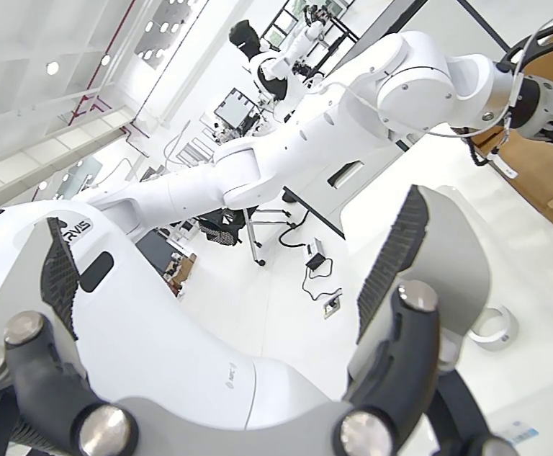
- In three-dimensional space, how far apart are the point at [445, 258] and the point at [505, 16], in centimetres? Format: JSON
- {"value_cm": 332.2}
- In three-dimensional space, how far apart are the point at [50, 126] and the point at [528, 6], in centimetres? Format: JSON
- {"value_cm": 629.6}
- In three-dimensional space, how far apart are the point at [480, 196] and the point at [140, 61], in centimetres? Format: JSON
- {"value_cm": 633.3}
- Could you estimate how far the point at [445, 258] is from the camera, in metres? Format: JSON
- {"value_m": 0.084}
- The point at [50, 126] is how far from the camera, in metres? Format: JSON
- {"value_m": 5.285}
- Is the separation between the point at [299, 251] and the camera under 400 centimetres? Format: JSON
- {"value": true}
